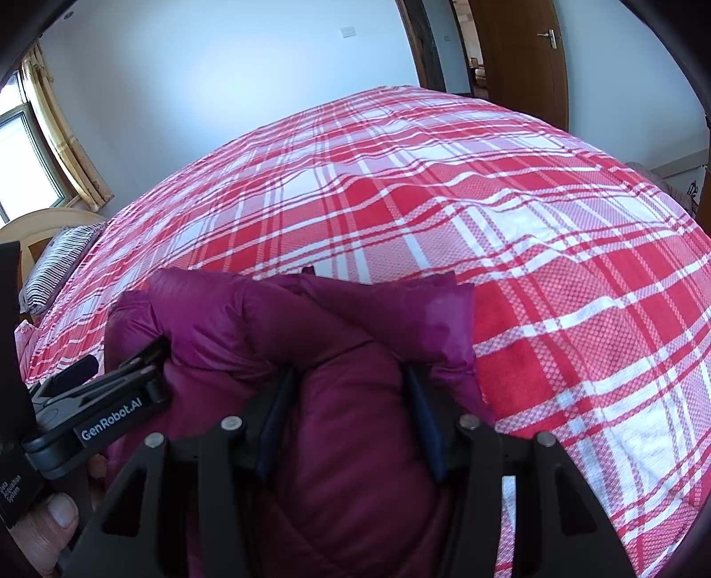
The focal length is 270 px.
What's the distance to pixel (x=189, y=413) from the camera position?
Options: 10.0 centimeters | 21.9 centimeters
10.0 centimeters
In this picture, how far from the camera is pixel (x=190, y=172)?
Options: 126.3 centimeters | 214.2 centimeters | 74.5 centimeters | 43.9 centimeters
74.5 centimeters
camera to pixel (x=367, y=331) distance pls
Options: 20.2 centimeters | 11.5 centimeters | 6.5 centimeters | 3.7 centimeters
11.5 centimeters
How far away from the viewer does pixel (x=284, y=180) sit?
Options: 65.0 centimeters | 32.3 centimeters
32.3 centimeters
Pixel (x=366, y=375) is how far from the camera?
Options: 18.2 centimeters | 10.5 centimeters
10.5 centimeters
I need to know which of pixel (x=379, y=402) and pixel (x=441, y=157) is farther from the camera.
Options: pixel (x=441, y=157) | pixel (x=379, y=402)
pixel (x=441, y=157)
What's the straight distance from pixel (x=441, y=157) over to pixel (x=366, y=375)?
Options: 102.6 centimeters | 41.2 centimeters | 65.0 centimeters | 26.1 centimeters
26.1 centimeters
